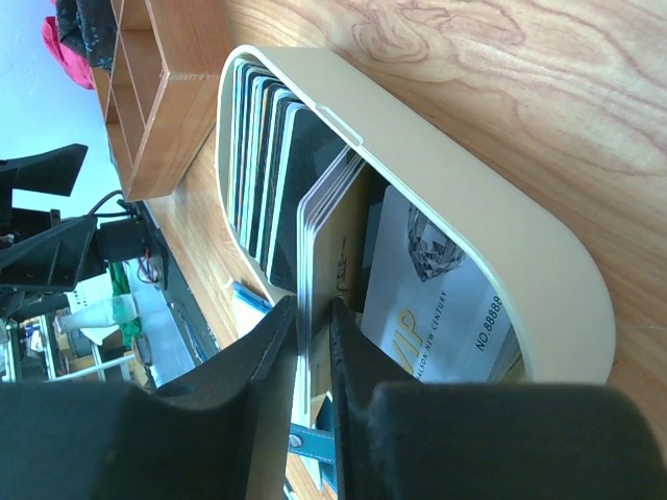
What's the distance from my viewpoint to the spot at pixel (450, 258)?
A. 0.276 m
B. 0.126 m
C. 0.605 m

B

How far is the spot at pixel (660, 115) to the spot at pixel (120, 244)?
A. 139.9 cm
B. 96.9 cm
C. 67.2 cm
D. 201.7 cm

C

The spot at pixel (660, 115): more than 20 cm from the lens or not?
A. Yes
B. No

B

